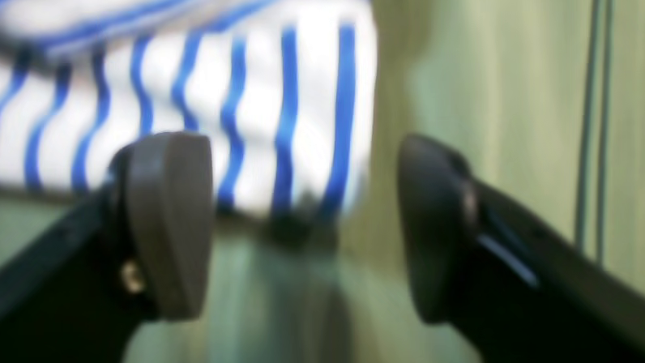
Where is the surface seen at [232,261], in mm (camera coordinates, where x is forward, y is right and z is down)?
(150, -31, 27)

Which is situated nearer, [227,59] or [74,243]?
[74,243]

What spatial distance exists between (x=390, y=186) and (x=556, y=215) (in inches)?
2.12

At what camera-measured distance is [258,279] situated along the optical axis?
148 millimetres

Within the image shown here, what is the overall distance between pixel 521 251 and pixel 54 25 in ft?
0.556

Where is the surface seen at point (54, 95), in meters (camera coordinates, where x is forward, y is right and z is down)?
(0.163, -0.100, -0.032)

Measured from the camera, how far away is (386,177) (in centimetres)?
15.4

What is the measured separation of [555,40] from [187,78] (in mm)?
131

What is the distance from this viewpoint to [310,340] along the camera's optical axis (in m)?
0.142

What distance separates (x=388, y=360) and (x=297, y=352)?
2.9cm

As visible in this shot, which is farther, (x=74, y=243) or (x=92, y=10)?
(x=92, y=10)

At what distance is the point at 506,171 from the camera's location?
0.152 m

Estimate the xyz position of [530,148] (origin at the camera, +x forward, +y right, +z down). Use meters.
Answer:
(0.153, 0.070, -0.011)

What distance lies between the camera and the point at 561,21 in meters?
0.164

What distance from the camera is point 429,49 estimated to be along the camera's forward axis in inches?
6.49

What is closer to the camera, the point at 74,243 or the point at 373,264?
the point at 74,243

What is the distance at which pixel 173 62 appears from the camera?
6.21 inches

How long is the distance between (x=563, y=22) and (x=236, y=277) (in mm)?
147

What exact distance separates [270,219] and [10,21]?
0.120m

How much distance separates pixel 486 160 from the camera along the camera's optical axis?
0.153m

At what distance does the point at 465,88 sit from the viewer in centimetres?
16.0
